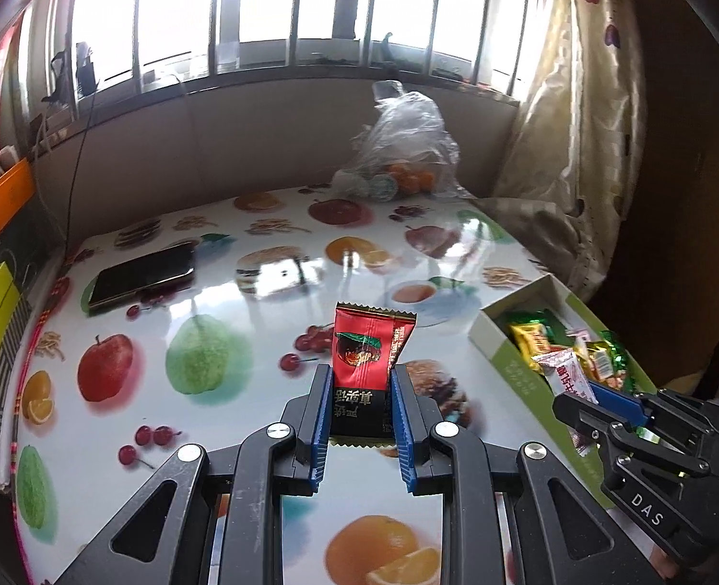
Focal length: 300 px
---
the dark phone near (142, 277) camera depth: 29 cm
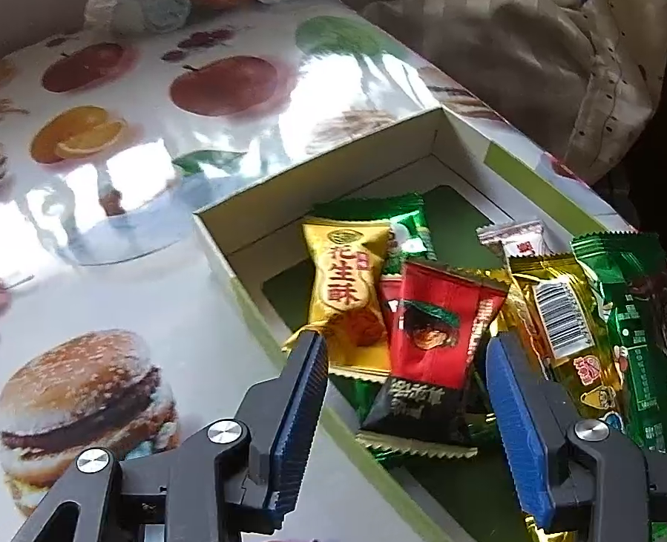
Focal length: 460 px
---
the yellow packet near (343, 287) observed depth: 17 cm
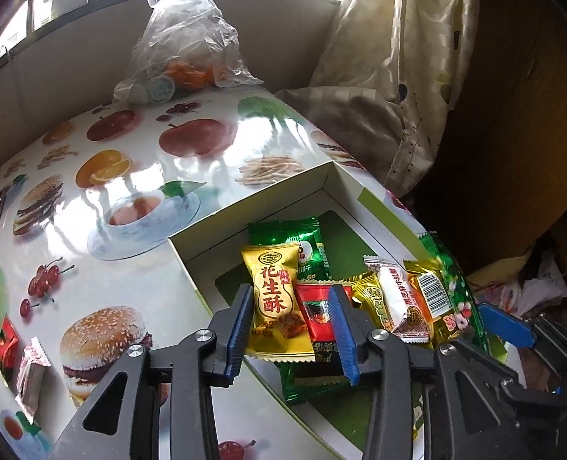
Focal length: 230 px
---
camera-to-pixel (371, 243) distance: 19 cm
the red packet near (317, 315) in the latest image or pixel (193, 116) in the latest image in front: The red packet near (317, 315) in the latest image
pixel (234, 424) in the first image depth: 20 cm
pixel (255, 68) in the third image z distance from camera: 45 cm
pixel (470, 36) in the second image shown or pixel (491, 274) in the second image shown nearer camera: Pixel (491, 274) in the second image shown
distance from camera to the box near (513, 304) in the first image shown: 30 cm
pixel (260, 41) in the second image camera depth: 35 cm
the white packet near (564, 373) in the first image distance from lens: 14 cm
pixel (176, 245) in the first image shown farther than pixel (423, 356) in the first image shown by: 9 cm
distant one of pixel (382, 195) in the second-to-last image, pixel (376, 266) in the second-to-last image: Pixel (382, 195) in the second-to-last image
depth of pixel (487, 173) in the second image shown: 23 cm
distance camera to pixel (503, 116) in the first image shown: 60 cm
